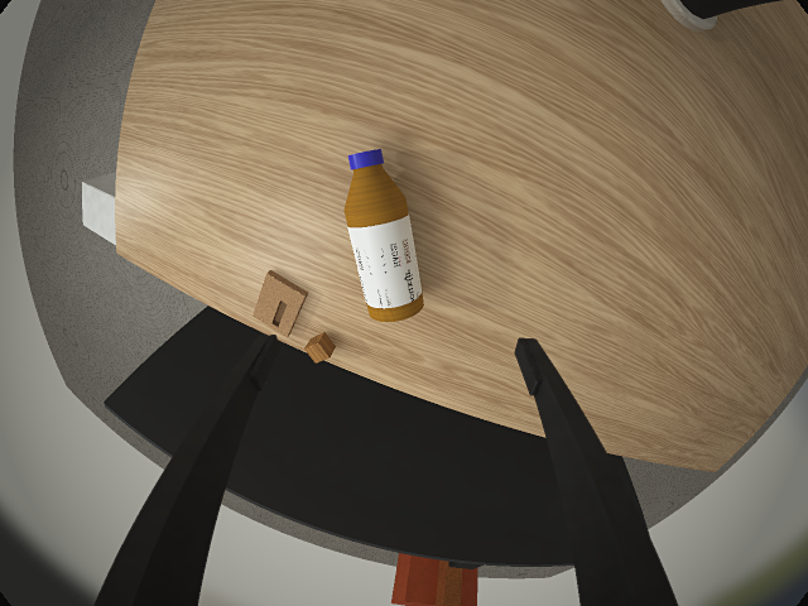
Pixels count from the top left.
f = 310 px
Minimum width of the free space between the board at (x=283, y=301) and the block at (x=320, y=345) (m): 0.027
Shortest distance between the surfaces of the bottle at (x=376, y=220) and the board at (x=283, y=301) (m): 0.081
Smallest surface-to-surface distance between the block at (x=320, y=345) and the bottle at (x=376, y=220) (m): 0.084
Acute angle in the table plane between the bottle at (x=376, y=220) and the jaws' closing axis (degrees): 80
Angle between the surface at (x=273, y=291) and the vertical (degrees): 90
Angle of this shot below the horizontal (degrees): 62
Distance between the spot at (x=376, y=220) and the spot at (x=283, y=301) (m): 0.173
